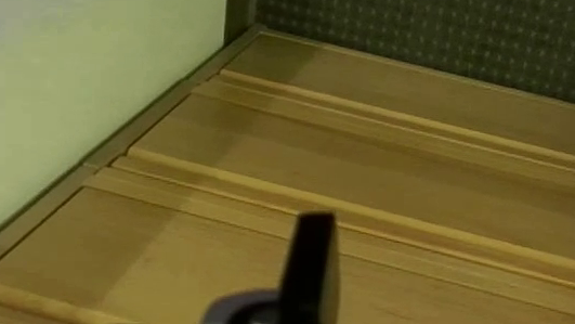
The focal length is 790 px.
Determine whether pixel (x=299, y=181) is positioned farther from the camera than pixel (x=356, y=293).
Yes.
How far does pixel (x=339, y=137) lie from the point of view of this shot?
1.004 metres.
How far is pixel (x=132, y=221) from me, looking through this camera?
0.806 metres.
What's farther from the viewpoint: pixel (x=399, y=203) or pixel (x=553, y=294)?
Pixel (x=399, y=203).
Depth to pixel (x=553, y=231), please.
0.861 metres.
How far are pixel (x=299, y=181) and pixel (x=399, y=203) from each other?
0.115 metres.
What is the true 3D distance from pixel (x=339, y=137) to pixel (x=553, y=294)?
0.352 metres.
